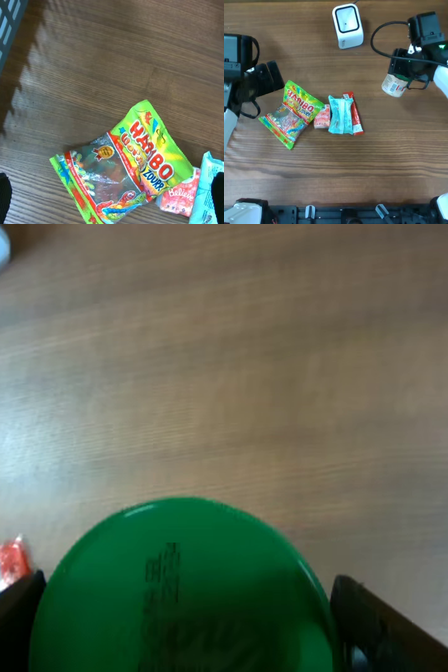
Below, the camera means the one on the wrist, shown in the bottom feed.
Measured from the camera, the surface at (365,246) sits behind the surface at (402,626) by 0.157 meters.
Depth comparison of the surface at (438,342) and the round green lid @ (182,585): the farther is the surface at (438,342).
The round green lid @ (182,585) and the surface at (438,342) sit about 0.212 meters from each other.
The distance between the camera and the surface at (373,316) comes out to 0.231 meters.
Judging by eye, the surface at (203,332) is 0.238 meters from the camera.
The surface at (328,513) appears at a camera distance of 0.240 meters.
